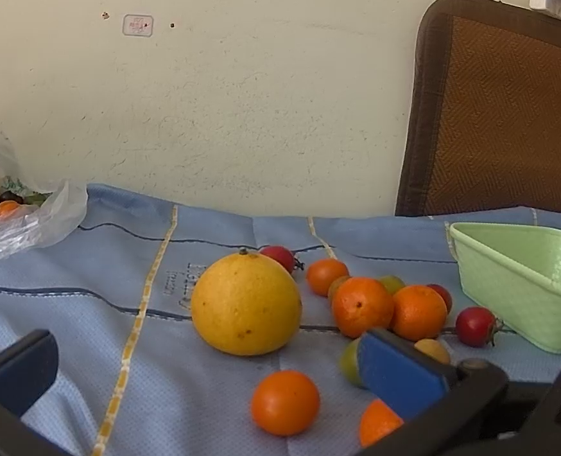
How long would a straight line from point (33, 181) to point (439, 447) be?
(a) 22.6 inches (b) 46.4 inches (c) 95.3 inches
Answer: a
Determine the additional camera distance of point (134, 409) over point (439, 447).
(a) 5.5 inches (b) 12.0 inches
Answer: a
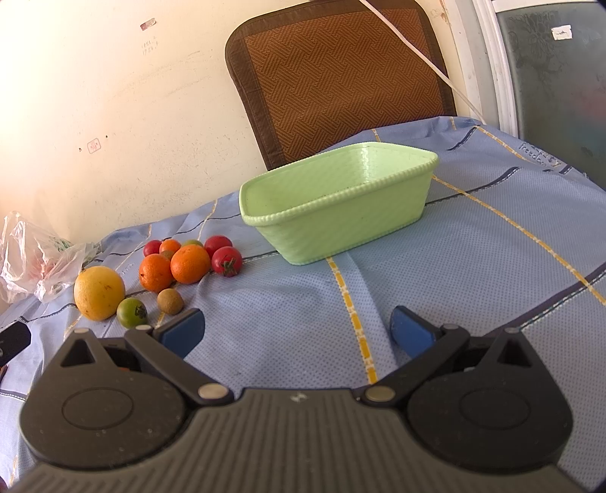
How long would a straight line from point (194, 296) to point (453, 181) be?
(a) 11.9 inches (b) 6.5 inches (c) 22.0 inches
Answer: a
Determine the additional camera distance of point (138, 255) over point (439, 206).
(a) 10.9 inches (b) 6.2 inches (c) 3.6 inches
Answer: b
